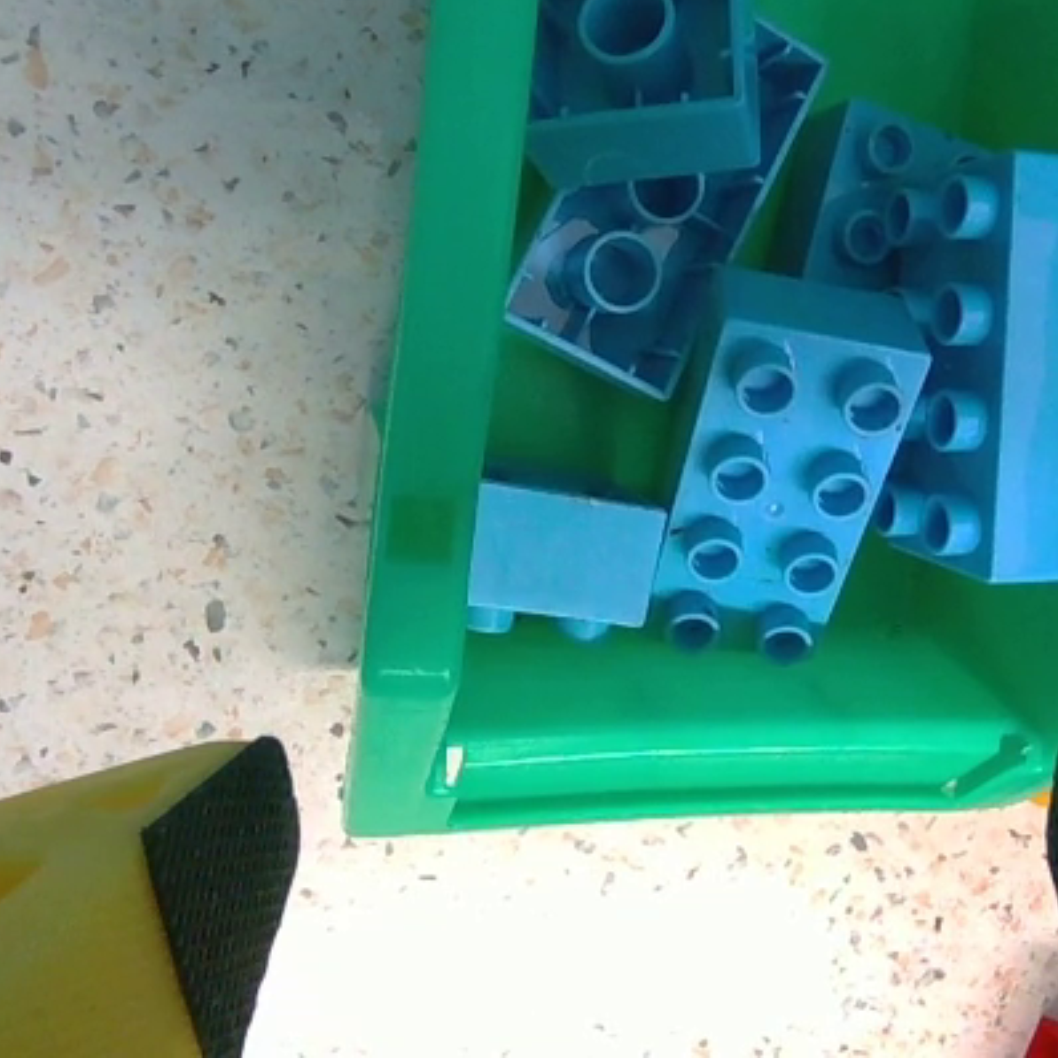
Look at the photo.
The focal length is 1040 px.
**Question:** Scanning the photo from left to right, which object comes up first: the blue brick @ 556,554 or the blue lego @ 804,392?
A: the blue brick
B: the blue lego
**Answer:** A: the blue brick

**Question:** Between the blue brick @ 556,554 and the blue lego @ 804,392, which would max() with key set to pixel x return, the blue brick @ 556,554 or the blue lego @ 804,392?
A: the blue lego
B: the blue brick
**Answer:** A: the blue lego

